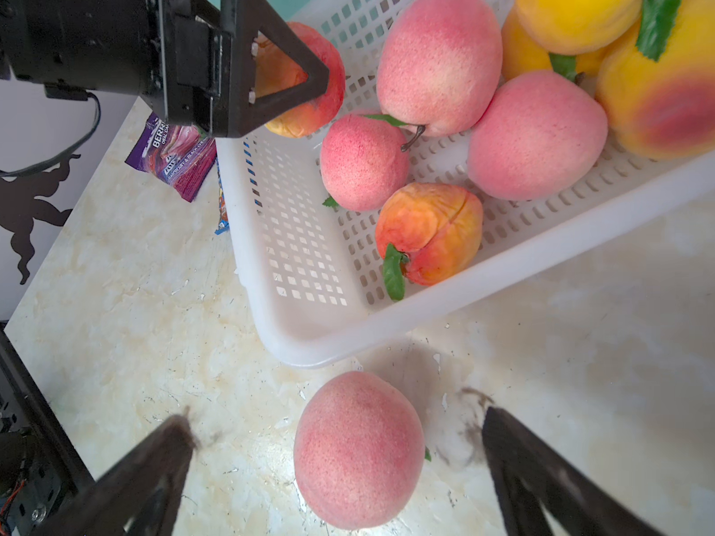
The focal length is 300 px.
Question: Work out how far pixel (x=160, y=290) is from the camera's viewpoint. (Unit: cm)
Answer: 36.6 centimetres

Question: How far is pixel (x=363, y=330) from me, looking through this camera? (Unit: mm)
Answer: 154 millimetres

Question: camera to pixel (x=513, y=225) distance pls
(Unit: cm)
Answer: 24.4 centimetres

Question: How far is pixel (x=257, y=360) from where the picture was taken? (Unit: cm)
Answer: 29.2 centimetres

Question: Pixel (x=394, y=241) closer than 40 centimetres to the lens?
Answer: yes

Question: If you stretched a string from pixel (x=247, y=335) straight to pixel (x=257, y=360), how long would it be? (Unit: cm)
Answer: 2.7 centimetres

